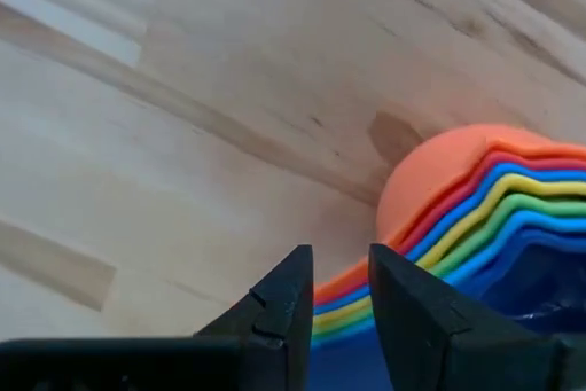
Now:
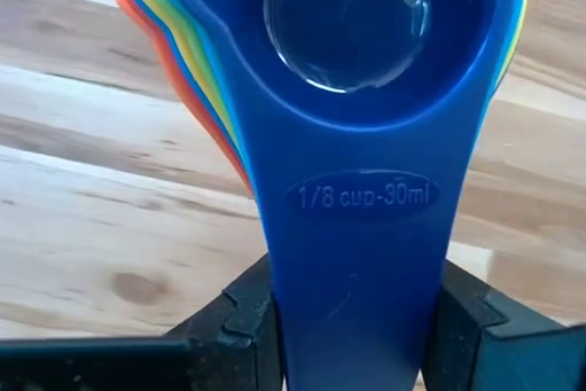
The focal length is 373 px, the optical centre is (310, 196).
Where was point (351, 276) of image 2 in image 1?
moved
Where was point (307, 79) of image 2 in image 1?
moved
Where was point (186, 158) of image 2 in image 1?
out of view
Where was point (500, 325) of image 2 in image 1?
on the gripper
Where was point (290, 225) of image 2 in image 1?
moved
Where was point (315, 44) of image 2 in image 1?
moved
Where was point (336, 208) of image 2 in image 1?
moved
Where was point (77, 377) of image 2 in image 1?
on the gripper
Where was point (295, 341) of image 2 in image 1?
moved
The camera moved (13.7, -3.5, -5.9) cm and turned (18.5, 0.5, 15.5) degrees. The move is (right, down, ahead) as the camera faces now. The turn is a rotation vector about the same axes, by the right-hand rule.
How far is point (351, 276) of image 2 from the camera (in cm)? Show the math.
Match in image 1: it moved, so can't triangulate
Depth by eye: about 7.7 cm
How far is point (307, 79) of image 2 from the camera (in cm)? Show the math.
Match in image 1: it moved, so can't triangulate
Depth by eye: about 6.9 cm
